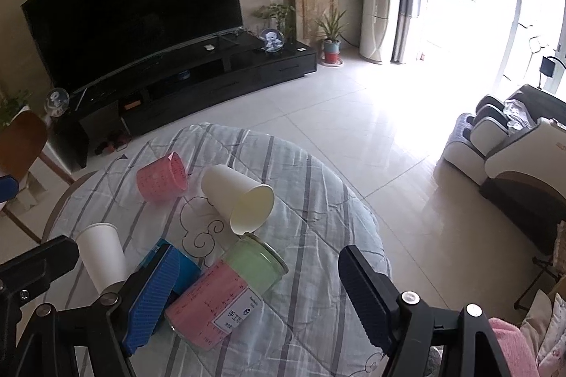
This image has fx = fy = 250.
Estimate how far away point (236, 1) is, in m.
1.411
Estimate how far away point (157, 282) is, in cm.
8.7
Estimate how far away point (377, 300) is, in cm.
7.5
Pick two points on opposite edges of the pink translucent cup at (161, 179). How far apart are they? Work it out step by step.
Real size ≈ 6.1 cm
Edge pixels: (153, 161), (171, 198)
Apparent size = √((171 − 153)² + (198 − 161)²) = 41 px
